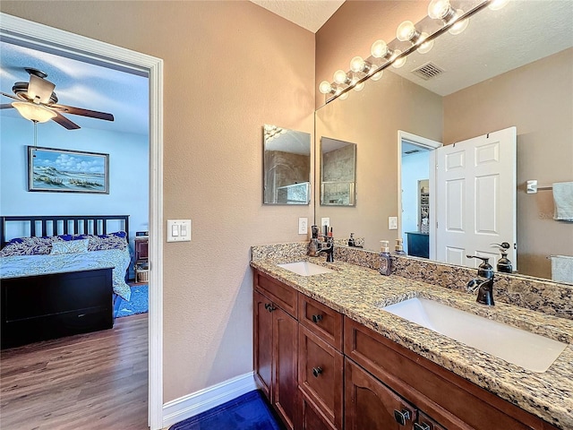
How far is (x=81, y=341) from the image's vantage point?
2287mm

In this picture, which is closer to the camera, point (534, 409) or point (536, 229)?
point (534, 409)

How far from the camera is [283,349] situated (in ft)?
4.23

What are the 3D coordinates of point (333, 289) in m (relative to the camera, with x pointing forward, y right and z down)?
(1.06, 0.21, 0.33)

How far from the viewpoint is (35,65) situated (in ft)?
7.45

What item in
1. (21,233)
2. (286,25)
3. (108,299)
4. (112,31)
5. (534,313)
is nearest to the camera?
(534,313)

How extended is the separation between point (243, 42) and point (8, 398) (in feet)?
9.35

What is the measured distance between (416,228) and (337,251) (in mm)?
583

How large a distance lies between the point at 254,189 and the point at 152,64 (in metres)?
0.90

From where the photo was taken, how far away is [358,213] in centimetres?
172

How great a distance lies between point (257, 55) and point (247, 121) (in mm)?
481

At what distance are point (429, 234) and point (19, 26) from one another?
213cm

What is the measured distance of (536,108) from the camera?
2.81 ft

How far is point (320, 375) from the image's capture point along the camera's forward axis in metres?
1.00

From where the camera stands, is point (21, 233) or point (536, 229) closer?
point (536, 229)

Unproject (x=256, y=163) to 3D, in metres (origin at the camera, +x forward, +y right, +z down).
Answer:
(1.65, -0.21, -0.36)

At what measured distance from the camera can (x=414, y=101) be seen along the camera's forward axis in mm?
1337

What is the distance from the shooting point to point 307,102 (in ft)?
6.19

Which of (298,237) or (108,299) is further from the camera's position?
(108,299)

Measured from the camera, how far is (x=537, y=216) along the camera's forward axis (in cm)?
86

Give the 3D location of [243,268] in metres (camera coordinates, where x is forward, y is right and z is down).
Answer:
(1.62, -0.29, 0.36)

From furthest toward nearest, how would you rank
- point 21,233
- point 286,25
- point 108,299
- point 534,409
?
point 21,233 > point 108,299 > point 286,25 > point 534,409

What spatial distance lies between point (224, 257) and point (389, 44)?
1.61 metres
